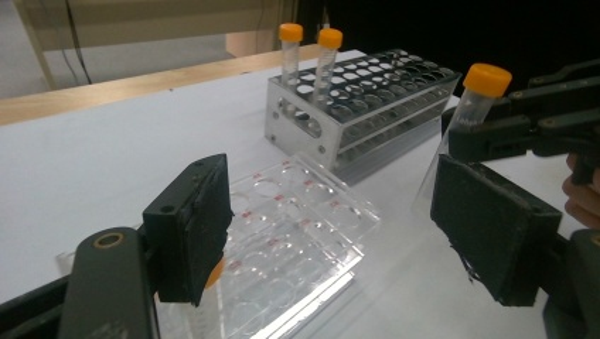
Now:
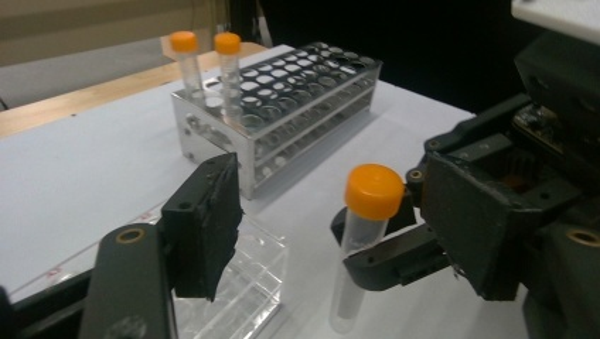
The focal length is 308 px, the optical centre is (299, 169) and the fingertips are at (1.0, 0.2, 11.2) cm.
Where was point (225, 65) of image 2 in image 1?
[323, 57]
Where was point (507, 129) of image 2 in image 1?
out of view
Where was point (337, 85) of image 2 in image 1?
[418, 90]
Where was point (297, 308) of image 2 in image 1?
[370, 286]
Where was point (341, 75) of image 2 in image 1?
[422, 82]
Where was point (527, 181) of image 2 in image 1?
out of view
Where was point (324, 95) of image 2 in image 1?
[407, 97]
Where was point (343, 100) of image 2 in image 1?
[418, 106]
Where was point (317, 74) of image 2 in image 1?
[399, 77]
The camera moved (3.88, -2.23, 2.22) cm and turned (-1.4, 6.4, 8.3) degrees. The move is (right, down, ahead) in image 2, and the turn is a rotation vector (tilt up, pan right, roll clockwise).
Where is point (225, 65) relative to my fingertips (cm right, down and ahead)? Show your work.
In image 1: (323, 57)
Lens distortion: small
Without the rotation = (323, 57) rotated by (1.4, -6.4, -8.3) degrees = (272, 49)
Parallax in x = 272 - 225 = 47 px
Pixels from centre = 272 - 299 = -27 px
Depth = (focal length × move right - pixels from centre × move ahead) / parallax = (308 × 3.88 - (-27) × 2.22) / 47 = (1195.04 - (-59.94)) / 47 = 1254.98 / 47 = 26.7 cm
Right of the camera = (x - centre x) × depth / focal length = (225 - 299) × 26.7 / 308 = -6.4 cm
Down from the camera = (y - centre y) × depth / focal length = (65 - 169) × 26.7 / 308 = -9.0 cm
Offset = (right, down, depth) - fingertips = (-6.4, -9.0, 26.7) - (1.0, 0.2, 11.2) = (-7.4, -9.2, 15.5) cm
Between the fingers? no
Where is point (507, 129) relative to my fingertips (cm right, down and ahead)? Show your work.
In image 1: out of view, so can't triangulate
Depth ≈ 15.2 cm
Right of the camera = (x - centre x) × depth / focal length = (507 - 299) × 15.2 / 308 = 10.3 cm
Down from the camera = (y - centre y) × depth / focal length = (129 - 169) × 15.2 / 308 = -2.0 cm
Offset = (right, down, depth) - fingertips = (10.3, -2.0, 15.2) - (1.0, 0.2, 11.2) = (9.3, -2.2, 4.0) cm
Between the fingers? no
